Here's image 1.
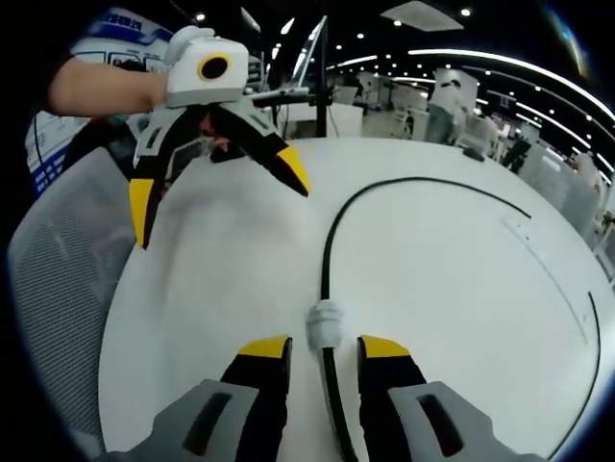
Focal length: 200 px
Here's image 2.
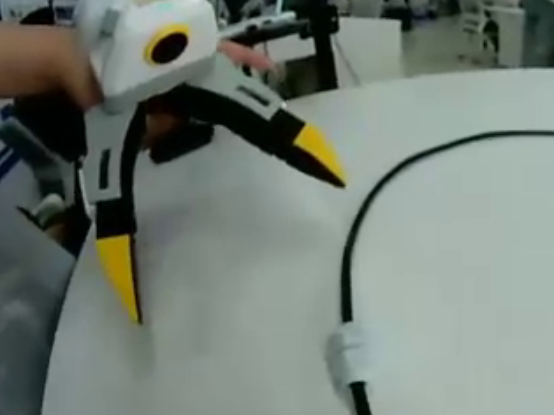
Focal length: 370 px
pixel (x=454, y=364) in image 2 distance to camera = 15.9 cm.
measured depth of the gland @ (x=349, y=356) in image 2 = 18.1 cm.
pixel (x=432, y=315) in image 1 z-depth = 13.7 cm.
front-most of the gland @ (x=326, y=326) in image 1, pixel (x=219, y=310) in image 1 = The gland @ (x=326, y=326) in image 1.
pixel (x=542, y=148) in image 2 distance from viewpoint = 33.1 cm.
